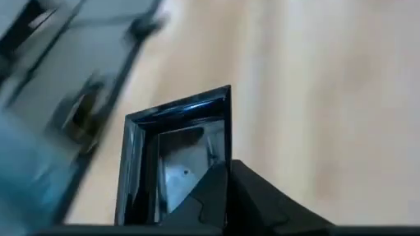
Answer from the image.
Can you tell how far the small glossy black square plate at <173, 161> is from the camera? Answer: ~0.126 meters
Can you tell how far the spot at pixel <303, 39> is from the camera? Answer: ~0.292 meters
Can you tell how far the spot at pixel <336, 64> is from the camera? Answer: ~0.263 meters
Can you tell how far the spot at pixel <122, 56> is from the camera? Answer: ~0.357 meters
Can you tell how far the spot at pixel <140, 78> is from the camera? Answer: ~0.322 meters
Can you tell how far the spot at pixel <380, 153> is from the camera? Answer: ~0.206 meters
